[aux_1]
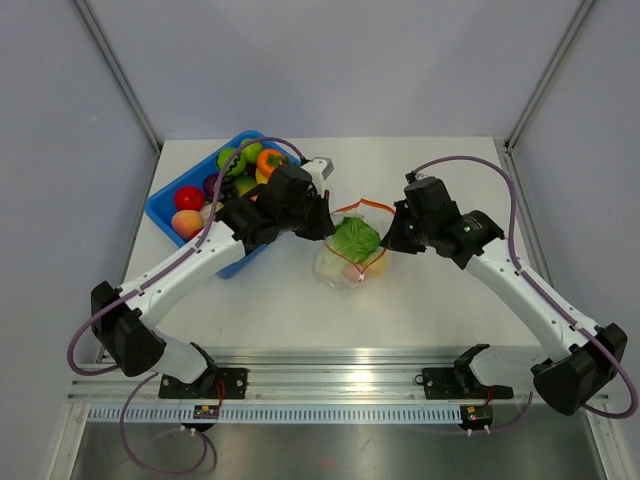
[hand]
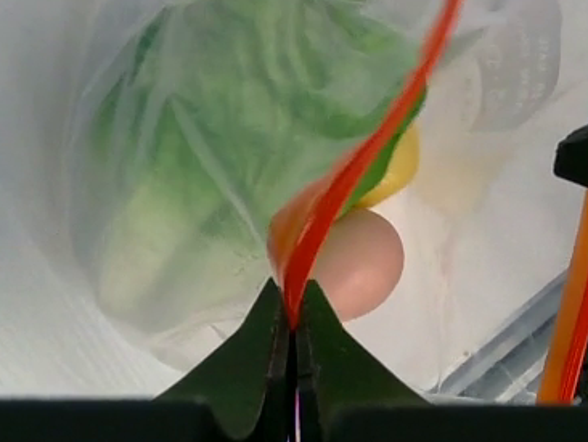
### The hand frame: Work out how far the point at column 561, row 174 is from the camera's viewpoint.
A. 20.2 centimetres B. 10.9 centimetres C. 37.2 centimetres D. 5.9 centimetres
A.

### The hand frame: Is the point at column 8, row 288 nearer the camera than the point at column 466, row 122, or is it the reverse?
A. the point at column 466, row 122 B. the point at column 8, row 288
B.

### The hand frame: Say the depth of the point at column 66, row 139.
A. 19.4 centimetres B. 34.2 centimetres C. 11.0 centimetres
B.

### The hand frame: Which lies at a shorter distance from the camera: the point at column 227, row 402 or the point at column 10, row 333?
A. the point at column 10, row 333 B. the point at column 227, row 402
B.

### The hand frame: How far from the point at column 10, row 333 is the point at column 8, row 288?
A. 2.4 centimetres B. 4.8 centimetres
A.

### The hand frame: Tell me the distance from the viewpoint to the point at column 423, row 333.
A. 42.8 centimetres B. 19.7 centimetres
A.

